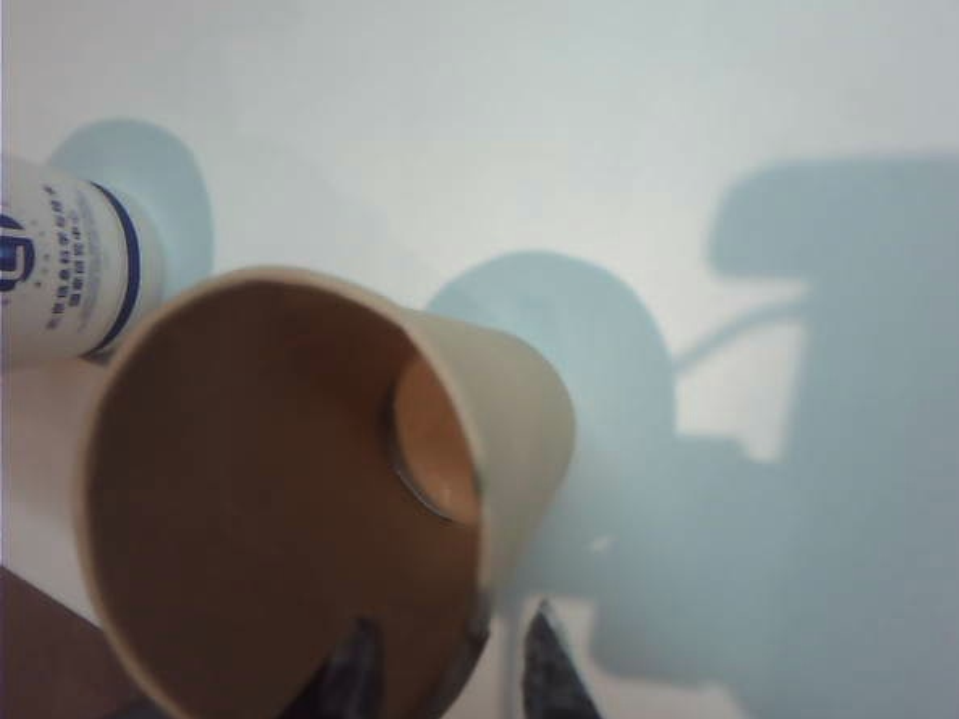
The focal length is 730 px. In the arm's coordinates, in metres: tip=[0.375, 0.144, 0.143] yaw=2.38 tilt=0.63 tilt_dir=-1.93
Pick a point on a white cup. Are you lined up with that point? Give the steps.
White cup: at (81, 249)
Going straight down, the gripper lands at: (605, 480)
Gap right in the image ≈ -0.131 m
Gap up in the image ≈ 0.059 m
Image right, in the arm's axes = (cos(yaw), sin(yaw)) = (cos(2.38), sin(2.38)) = (-0.724, 0.690)
Image up, in the arm's axes = (-sin(yaw), cos(yaw)) = (-0.690, -0.724)
Move = gap right × image right + gap up × image up = -0.131 × (-0.724, 0.690) + 0.059 × (-0.690, -0.724) = (0.054, -0.133) m
New position = tip + move = (0.375, 0.144) + (0.054, -0.133) = (0.429, 0.011) m
Length of the move = √(0.054² + (-0.133)²) = 0.144 m
Lined up (within 0.02 m)? 0.144 ≥ 0.02, so no
